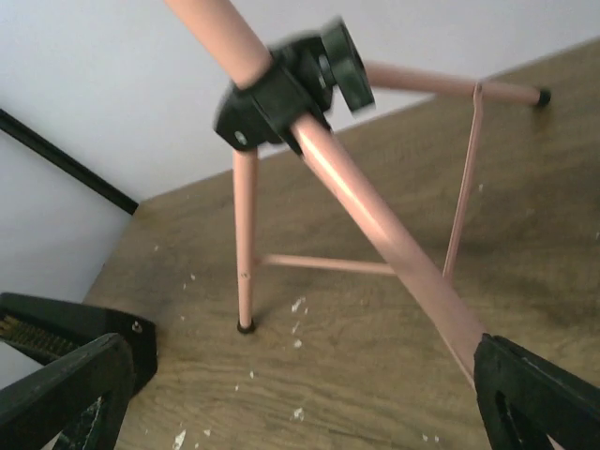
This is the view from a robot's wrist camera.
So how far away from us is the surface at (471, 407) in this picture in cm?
25.6

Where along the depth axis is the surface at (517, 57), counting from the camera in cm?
40.6

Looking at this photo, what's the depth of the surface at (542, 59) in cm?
39.7

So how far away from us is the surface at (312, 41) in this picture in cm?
14.2

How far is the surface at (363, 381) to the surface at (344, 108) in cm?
37.2

